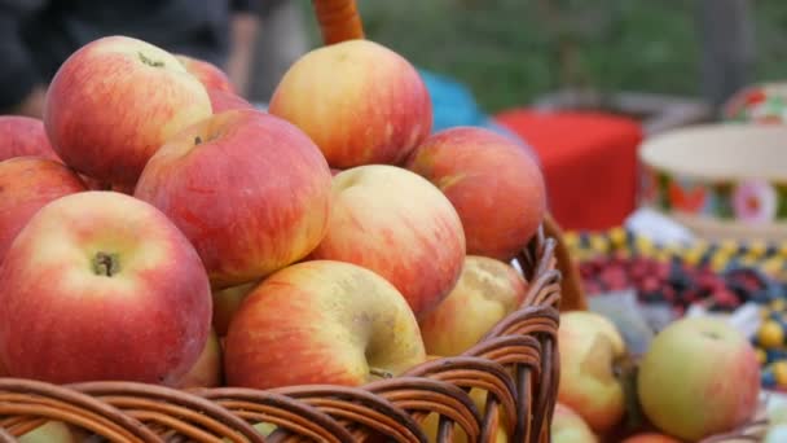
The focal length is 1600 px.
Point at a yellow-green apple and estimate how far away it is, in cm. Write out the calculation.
Position in the image: (320, 328)
Opposite edges: (227, 338), (413, 318)
Apparent span = sqrt((413 - 227)**2 + (338 - 318)**2) = 187 px
Actual span ~ 7.0 cm
Distance from the camera = focal length * actual span / apparent span = 1600 * 7.0 / 187 = 59.9 cm
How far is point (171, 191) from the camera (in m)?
0.596
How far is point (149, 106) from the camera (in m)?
0.621
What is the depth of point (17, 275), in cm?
57.4
